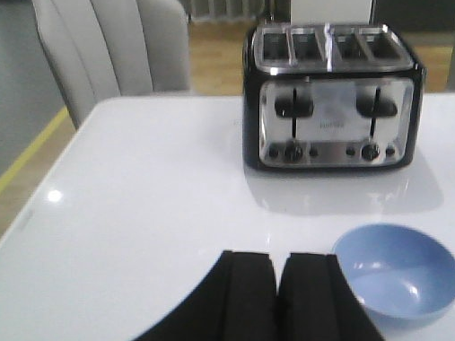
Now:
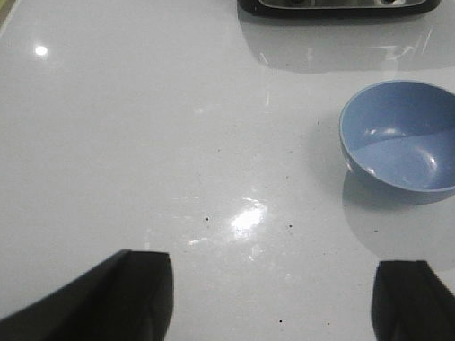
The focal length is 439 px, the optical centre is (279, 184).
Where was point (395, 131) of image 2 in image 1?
[380, 265]
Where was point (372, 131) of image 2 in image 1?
[361, 265]
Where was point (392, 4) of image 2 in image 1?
[372, 163]
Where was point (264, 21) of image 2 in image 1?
[266, 174]
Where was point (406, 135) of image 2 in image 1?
[390, 269]
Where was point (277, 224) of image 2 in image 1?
out of view
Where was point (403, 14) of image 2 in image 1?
[382, 170]
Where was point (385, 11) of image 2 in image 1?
[366, 168]
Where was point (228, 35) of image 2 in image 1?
[236, 186]
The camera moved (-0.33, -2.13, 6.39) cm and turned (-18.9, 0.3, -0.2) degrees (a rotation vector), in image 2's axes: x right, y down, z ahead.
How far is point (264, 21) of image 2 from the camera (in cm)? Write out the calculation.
Match in image 1: (266, 174)
Lens distortion: small
With the camera's turn undone = (266, 174) rotated by (18.9, -0.3, 0.2) degrees = (263, 22)
Disparity in x = 263 - 264 = -1 px, too small to triangulate
Depth ≈ 58.3 cm
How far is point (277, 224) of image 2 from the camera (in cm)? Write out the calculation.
Match in image 1: out of view, so can't triangulate
Depth ≈ 40.3 cm
